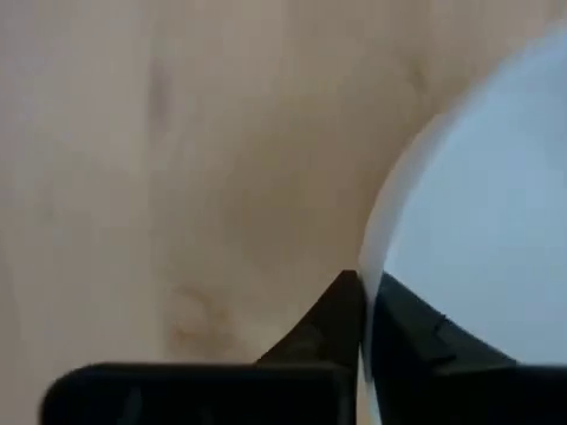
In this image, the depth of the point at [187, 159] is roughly 135 mm.
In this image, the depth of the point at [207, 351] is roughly 152 mm.
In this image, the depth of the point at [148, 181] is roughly 135 mm.
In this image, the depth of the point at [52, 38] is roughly 123 mm.
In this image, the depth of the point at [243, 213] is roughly 141 mm.
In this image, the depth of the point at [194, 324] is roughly 149 mm.
